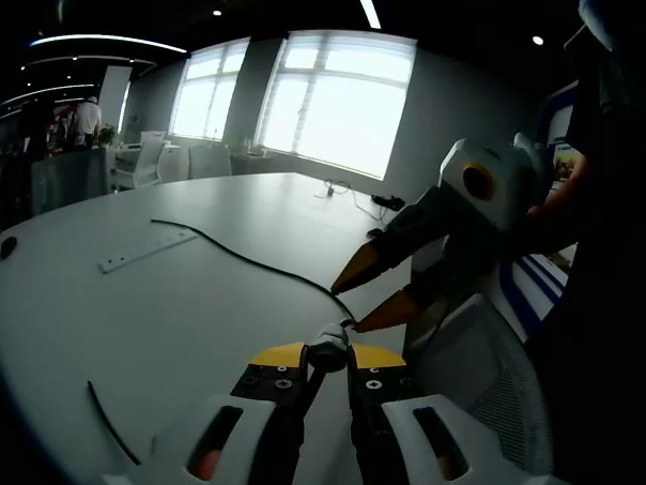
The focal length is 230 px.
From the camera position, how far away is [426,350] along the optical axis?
1.129 feet

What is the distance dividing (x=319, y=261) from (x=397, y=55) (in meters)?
2.662

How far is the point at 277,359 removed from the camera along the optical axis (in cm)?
8.9

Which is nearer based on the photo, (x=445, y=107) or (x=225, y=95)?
(x=445, y=107)

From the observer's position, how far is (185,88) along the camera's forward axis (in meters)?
3.340

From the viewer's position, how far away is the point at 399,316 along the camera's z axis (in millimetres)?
150

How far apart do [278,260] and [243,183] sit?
34.49 inches

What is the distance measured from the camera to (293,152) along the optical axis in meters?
2.700

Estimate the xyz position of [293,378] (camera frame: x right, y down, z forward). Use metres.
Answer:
(-0.011, 0.052, 0.075)

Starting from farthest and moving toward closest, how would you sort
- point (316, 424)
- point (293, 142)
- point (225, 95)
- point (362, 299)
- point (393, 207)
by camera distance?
point (225, 95) > point (293, 142) > point (393, 207) > point (362, 299) > point (316, 424)

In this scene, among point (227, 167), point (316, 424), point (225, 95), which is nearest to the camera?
point (316, 424)

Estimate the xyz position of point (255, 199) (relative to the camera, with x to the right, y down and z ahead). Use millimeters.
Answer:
(-315, -199, 1008)

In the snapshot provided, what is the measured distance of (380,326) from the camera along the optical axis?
15.3cm

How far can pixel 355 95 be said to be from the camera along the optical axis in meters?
2.202

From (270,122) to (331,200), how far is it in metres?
2.133

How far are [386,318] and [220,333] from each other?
0.905ft

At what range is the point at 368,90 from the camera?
6.963 feet

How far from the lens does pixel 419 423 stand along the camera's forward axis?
0.047m

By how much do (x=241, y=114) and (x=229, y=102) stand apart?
47.6cm

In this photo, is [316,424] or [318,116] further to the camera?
[318,116]

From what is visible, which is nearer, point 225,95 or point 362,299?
point 362,299

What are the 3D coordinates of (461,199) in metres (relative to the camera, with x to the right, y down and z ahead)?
(0.107, -0.033, 0.150)

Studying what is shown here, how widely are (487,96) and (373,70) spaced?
1.310 m
